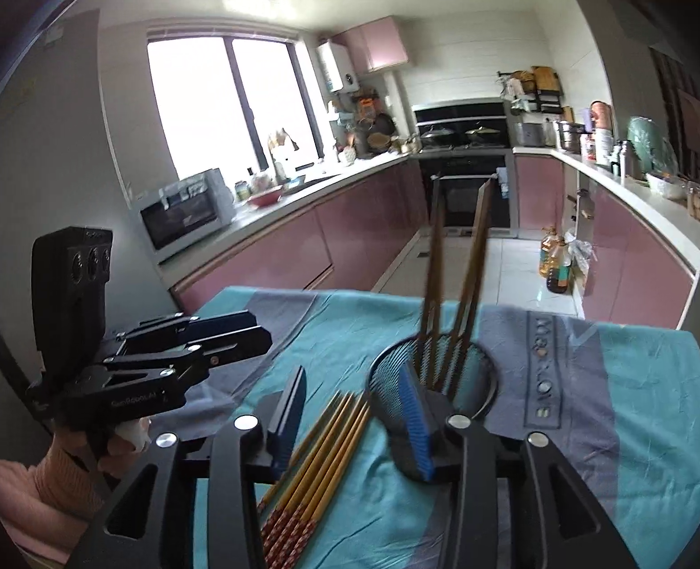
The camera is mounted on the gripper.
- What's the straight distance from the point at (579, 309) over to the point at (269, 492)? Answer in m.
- Roughly 1.62 m.
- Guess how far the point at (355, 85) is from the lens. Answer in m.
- Roughly 2.15 m.
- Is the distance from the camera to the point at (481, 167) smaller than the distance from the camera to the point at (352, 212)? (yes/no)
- No.
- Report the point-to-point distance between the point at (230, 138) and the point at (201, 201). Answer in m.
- Roughly 0.93 m.
